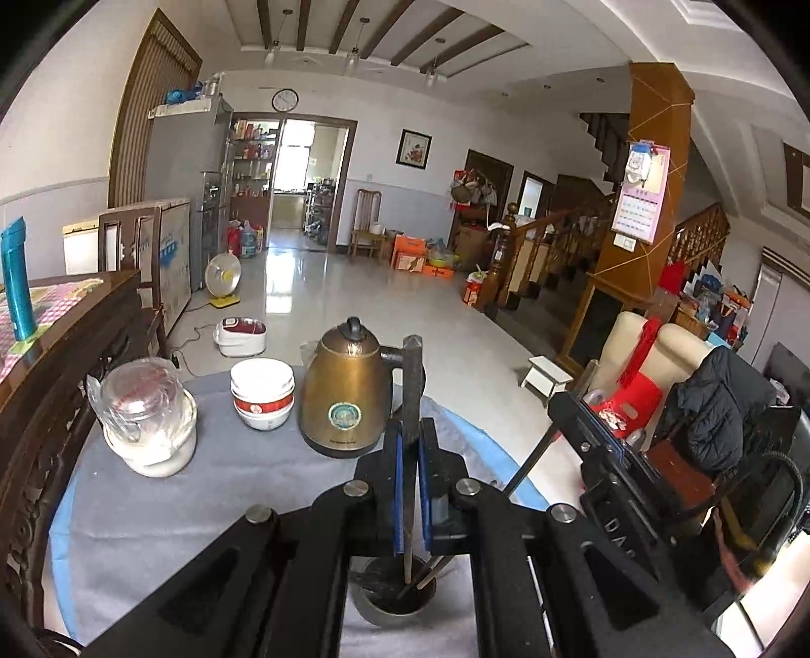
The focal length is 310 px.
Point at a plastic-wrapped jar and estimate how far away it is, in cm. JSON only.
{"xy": [147, 420], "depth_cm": 31.9}
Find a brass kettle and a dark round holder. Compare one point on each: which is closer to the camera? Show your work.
Brass kettle: pixel (347, 390), depth ≈ 47.3 cm
Dark round holder: pixel (395, 603), depth ≈ 24.2 cm
Comparison: 24.2 < 47.3
Closer: dark round holder
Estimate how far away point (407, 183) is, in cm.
428.8
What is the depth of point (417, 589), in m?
0.262
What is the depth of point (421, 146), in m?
4.032
